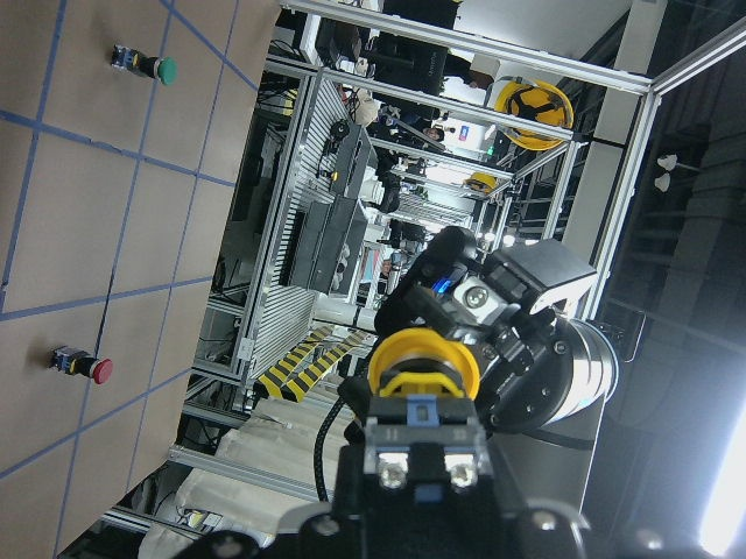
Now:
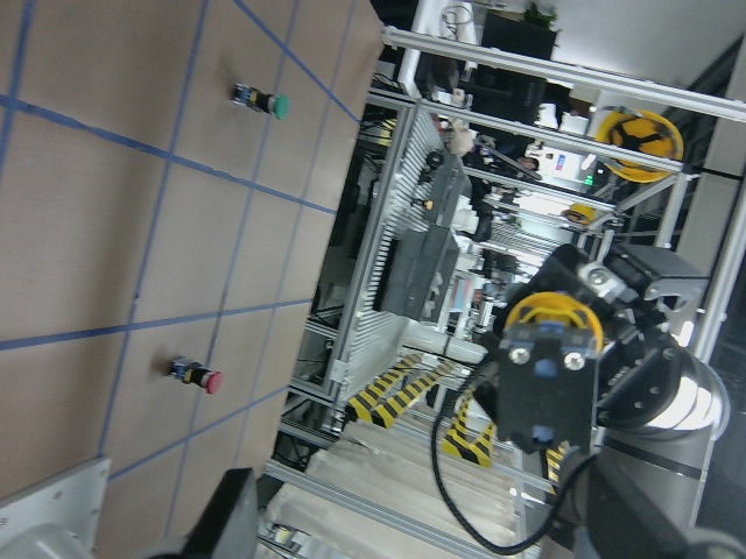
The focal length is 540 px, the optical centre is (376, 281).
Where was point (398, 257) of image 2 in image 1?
[304, 230]
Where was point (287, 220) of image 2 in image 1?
[181, 195]
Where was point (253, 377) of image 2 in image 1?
[151, 362]
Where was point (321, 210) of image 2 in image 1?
[219, 183]
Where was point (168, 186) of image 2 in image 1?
[37, 159]
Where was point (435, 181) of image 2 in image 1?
[340, 151]
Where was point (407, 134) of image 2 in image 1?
[310, 103]
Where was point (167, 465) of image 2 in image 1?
[56, 462]
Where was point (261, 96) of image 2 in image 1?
[144, 59]
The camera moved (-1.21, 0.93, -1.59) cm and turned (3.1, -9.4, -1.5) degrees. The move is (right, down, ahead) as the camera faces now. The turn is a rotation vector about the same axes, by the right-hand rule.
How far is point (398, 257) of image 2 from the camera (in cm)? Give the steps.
Same point in image 1: (304, 230)
Lens distortion: small
Without the rotation = (304, 230) rotated by (-3.1, 9.4, 1.5) degrees = (394, 259)
Parallax in x = 394 − 398 = -4 px, too small to triangulate
Estimated depth ≈ 221.8 cm
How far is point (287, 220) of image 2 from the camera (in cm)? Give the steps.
Same point in image 1: (181, 195)
Lens distortion: small
Without the rotation = (181, 195) rotated by (-3.1, 9.4, 1.5) degrees = (279, 224)
Parallax in x = 279 − 287 = -8 px, too small to triangulate
Estimated depth ≈ 113.9 cm
